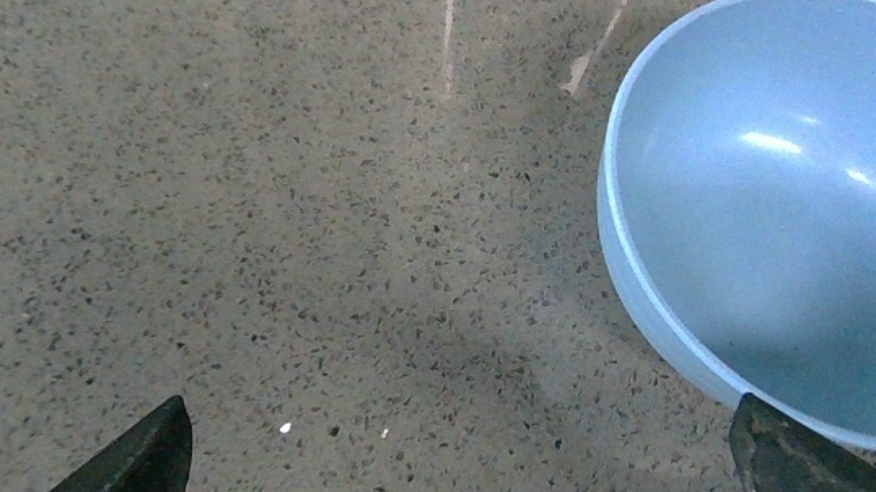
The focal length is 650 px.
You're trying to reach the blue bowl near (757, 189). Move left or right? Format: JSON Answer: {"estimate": "right"}
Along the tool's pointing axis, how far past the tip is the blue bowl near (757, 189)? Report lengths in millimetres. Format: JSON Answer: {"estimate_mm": 135}
